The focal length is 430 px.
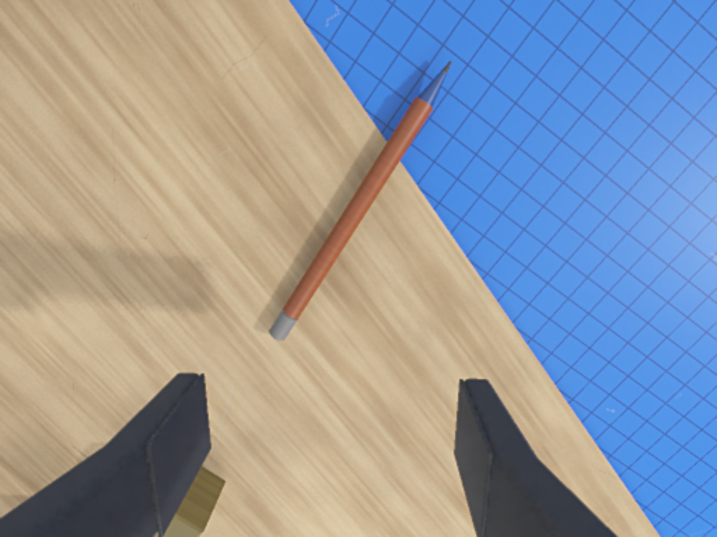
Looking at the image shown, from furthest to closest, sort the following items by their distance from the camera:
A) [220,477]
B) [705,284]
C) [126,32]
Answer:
[220,477] → [705,284] → [126,32]

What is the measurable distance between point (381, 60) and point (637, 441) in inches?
8.35

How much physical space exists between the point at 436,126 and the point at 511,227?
0.053 meters

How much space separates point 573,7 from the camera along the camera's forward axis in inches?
6.31

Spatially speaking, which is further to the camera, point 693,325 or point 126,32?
point 693,325

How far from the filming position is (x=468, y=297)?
189 millimetres

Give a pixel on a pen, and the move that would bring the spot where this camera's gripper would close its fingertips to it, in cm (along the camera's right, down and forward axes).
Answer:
(359, 206), offset (0.8, -6.4, 5.5)

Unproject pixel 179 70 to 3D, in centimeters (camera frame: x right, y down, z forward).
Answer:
(-7.0, -7.7, 16.8)

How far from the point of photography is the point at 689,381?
0.654 ft

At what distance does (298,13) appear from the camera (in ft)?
0.536

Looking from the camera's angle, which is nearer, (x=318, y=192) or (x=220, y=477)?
(x=318, y=192)

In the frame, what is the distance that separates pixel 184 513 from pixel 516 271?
181 mm

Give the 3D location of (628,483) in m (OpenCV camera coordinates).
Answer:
(0.135, 0.108, 0.215)

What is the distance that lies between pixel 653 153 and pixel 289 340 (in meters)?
0.172

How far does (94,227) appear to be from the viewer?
7.30 inches

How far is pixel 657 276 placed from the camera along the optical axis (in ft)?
0.612

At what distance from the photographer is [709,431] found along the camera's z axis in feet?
0.676

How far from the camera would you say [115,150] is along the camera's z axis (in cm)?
17.7
